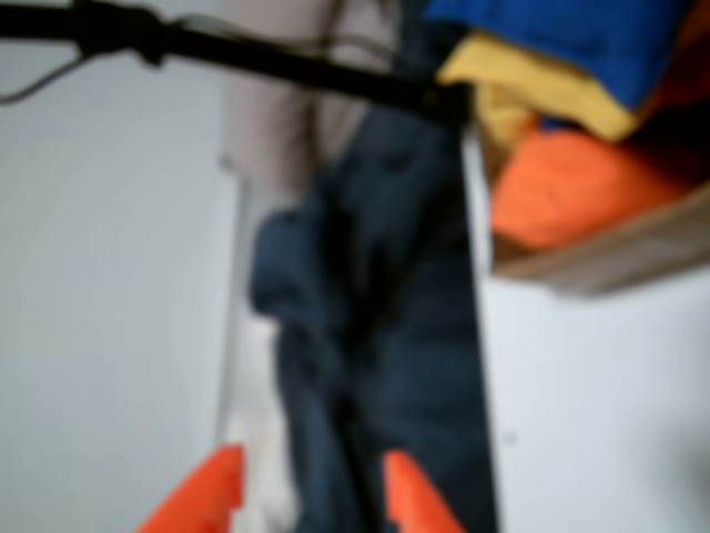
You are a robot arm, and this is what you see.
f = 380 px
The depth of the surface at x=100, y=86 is 1.011 meters.
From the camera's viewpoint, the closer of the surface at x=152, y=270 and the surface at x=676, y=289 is the surface at x=676, y=289.
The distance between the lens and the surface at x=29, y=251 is 0.976 meters.
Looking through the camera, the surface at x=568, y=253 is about 0.164 meters away.
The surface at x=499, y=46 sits 0.160 meters from the camera.
